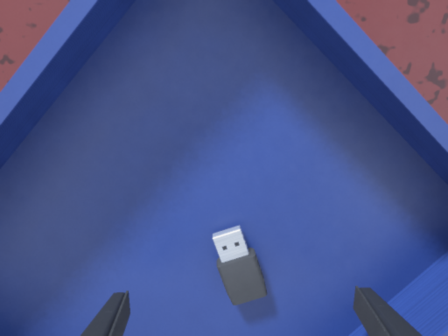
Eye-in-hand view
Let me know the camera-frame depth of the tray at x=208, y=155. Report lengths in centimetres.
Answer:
~14 centimetres
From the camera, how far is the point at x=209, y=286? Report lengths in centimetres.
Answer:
~16 centimetres
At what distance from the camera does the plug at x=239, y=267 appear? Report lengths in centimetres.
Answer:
~15 centimetres
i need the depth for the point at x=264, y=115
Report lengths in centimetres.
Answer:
~14 centimetres
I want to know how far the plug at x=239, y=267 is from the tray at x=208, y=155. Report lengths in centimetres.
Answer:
~5 centimetres
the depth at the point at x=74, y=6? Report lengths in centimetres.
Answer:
~10 centimetres
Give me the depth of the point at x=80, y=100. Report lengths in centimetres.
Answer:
~13 centimetres
